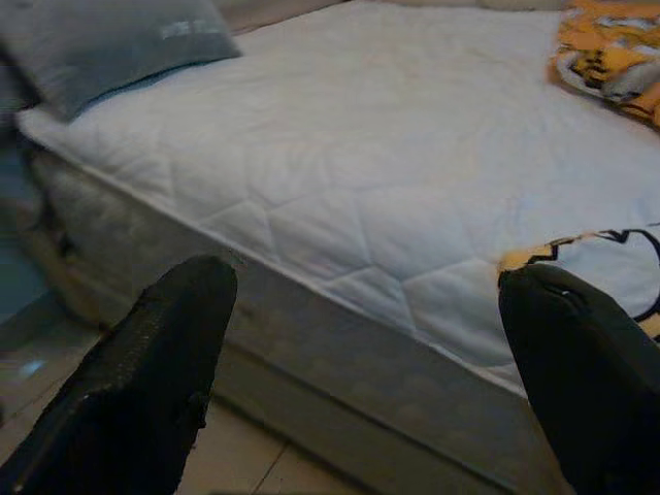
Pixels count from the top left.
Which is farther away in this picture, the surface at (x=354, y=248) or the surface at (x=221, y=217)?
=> surface at (x=221, y=217)
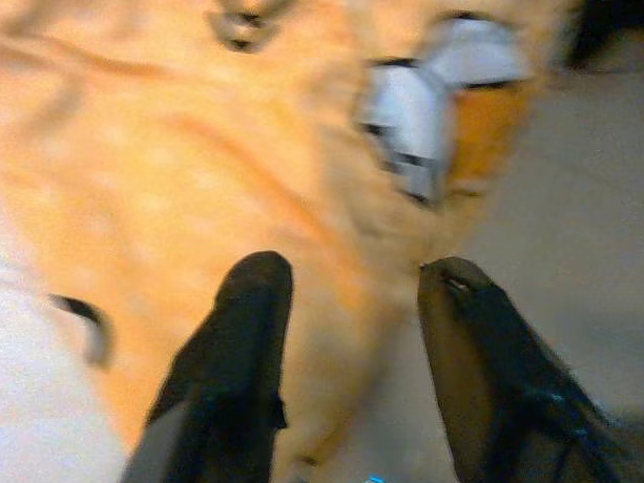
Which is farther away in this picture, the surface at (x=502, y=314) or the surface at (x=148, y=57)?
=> surface at (x=148, y=57)
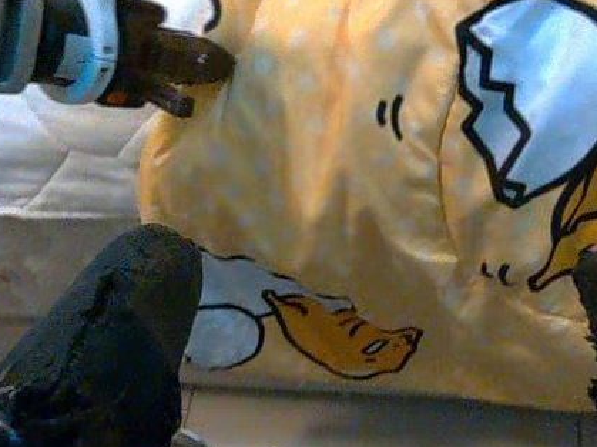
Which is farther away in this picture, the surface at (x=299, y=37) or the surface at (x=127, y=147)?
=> surface at (x=127, y=147)
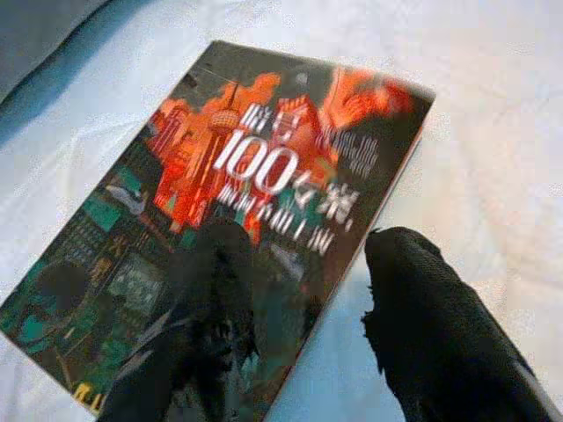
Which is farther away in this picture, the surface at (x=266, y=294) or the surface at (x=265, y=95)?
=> surface at (x=265, y=95)
